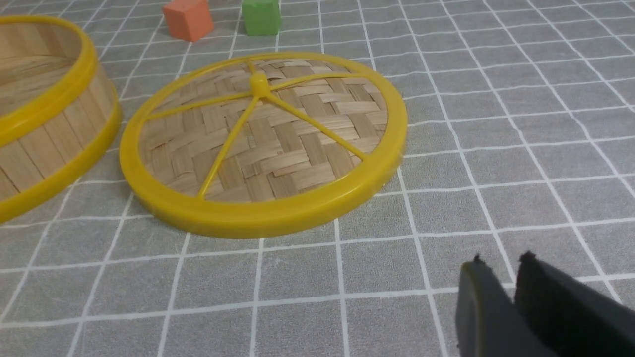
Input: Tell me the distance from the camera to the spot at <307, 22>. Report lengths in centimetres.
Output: Depth: 52.1 cm.
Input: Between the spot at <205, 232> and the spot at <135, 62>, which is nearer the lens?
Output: The spot at <205, 232> is the nearer one.
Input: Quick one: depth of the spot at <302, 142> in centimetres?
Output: 31.1 cm.
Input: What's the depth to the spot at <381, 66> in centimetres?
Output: The camera is 43.6 cm from the spot at <381, 66>.
